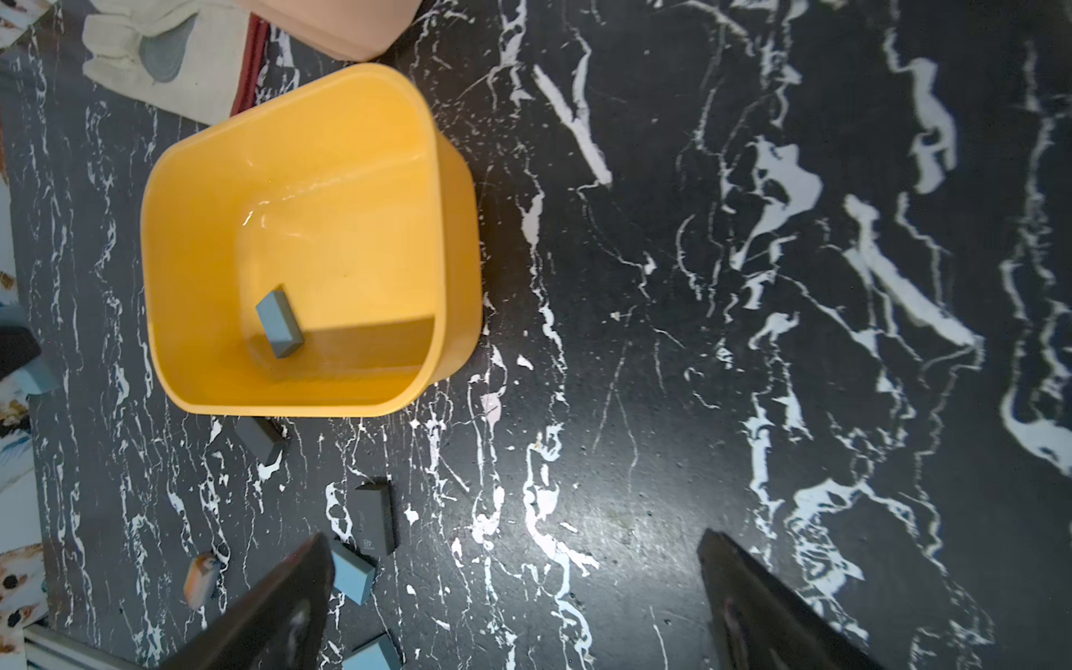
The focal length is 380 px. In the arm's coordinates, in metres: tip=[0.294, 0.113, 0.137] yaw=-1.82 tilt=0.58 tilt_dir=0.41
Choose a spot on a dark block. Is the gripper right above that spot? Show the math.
Dark block: pixel (260, 438)
Going straight down, the gripper lands at: (608, 433)
Offset right in the image: about -0.277 m
Offset up in the image: about -0.029 m
Image right, in the arm's axes = (cos(yaw), sin(yaw)) = (cos(-1.82), sin(-1.82)) = (-0.247, -0.969)
Image up, in the arm's axes = (-sin(yaw), cos(yaw)) = (0.969, -0.247)
Move = offset right * image right + offset up * image up = -0.277 * (-0.247, -0.969) + (-0.029) * (0.969, -0.247) = (0.040, 0.276) m
Goal = tip + move = (0.294, 0.113) + (0.040, 0.276) = (0.334, 0.389) m
Length of the move = sqrt(0.040^2 + 0.276^2) = 0.279 m
Lined up (within 0.02 m)? 0.279 >= 0.02, so no
